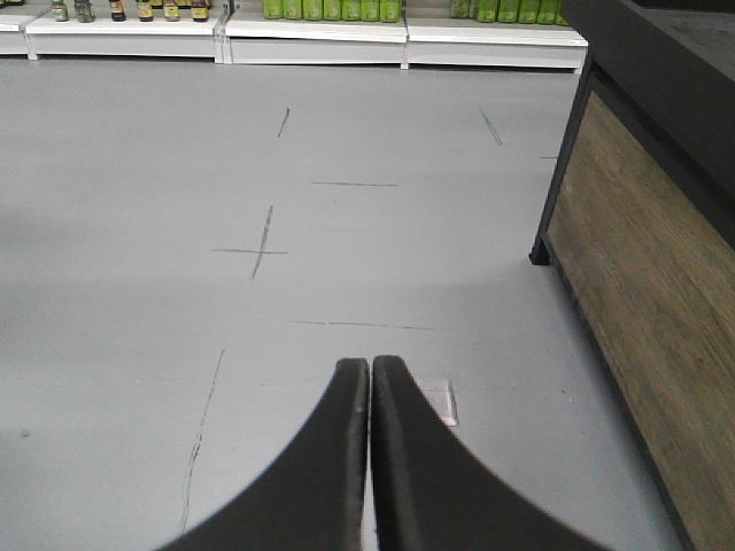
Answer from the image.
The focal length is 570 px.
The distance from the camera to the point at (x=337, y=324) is 1.243 meters.
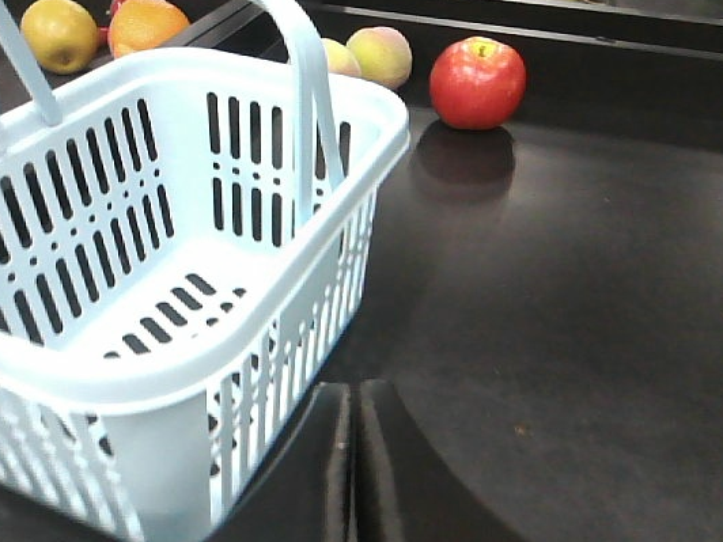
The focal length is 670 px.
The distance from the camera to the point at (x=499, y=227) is 0.584 meters.
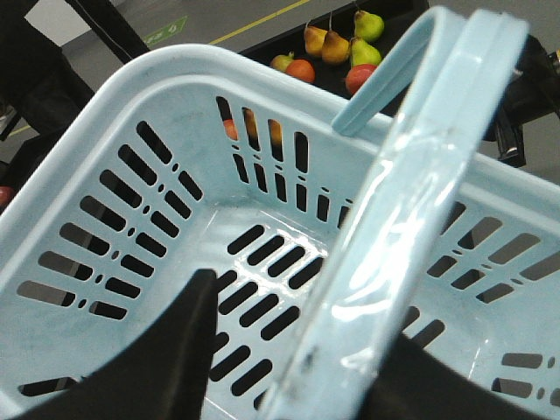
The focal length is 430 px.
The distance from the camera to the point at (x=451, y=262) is 0.293 meters.
